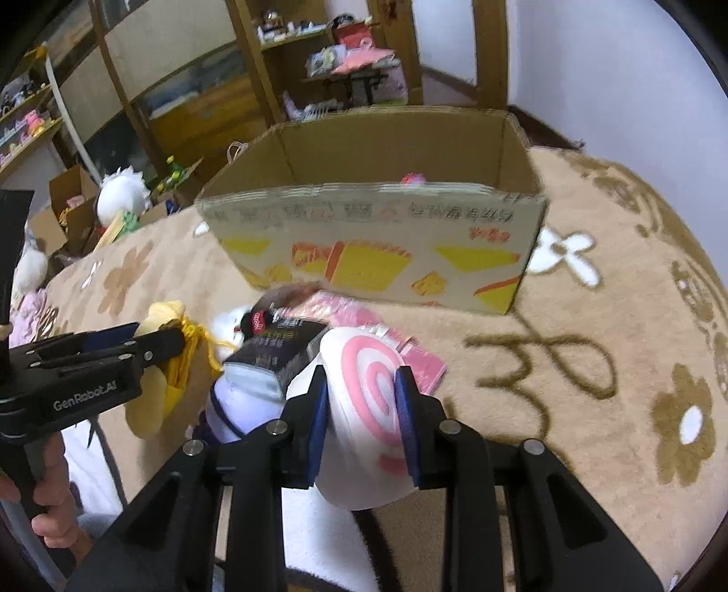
Estimate the camera's range to the pink spiral near (368, 400). Tell me briefly.
Around 4.0 in.
How far does the camera sit from the cardboard box near (386, 218)? Tell me briefly.
It's about 6.0 in away.
How long would a straight line from the spot at pixel (336, 93) to the pink packets near (364, 314) be? Tell me briefly.
Around 57.4 in, point to point.
Is the pink packets near (364, 314) nearer than 11 in to the camera or not? Yes or no?
Yes.
